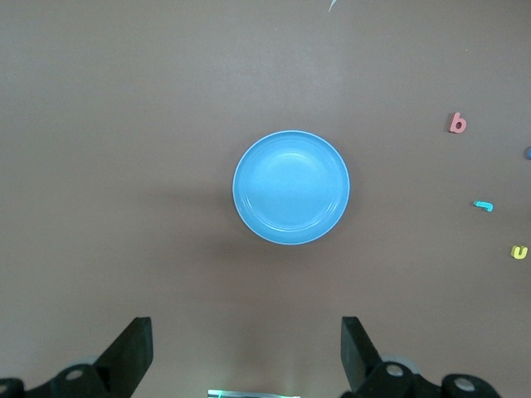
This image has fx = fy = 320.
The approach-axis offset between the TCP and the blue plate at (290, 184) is 0.403 meters.
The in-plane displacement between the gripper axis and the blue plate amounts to 0.049 meters right and 0.059 meters up.
